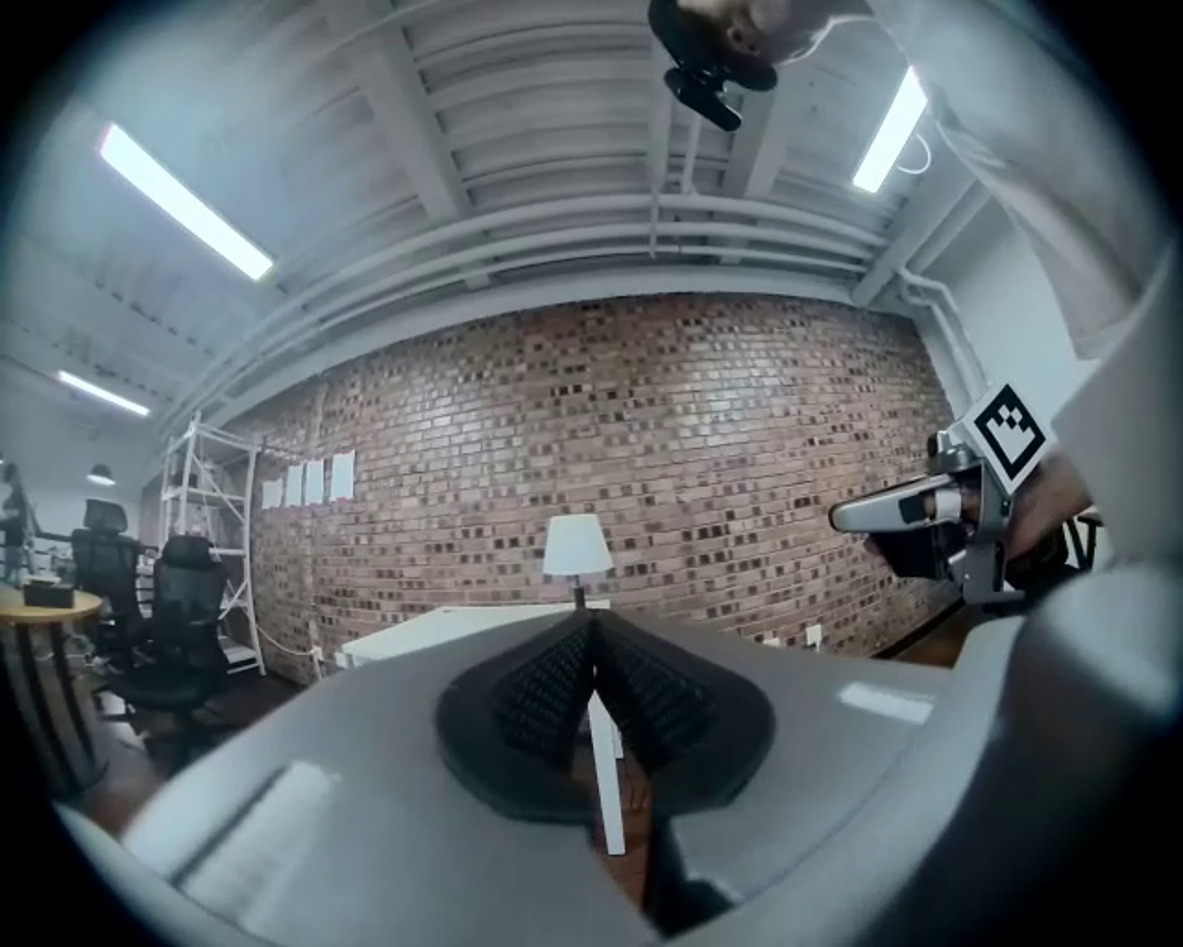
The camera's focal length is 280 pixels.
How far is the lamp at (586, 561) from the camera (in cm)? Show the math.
True size: about 19.5 cm
Opposite edges: (544, 561), (610, 561)
Size in the image = 610 - 544 = 66 px
Depth = focal length * true size / size in the image = 280 * 19.5 / 66 = 82.7 cm
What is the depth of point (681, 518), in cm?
122.8
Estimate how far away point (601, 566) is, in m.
0.77
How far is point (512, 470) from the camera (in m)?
1.32
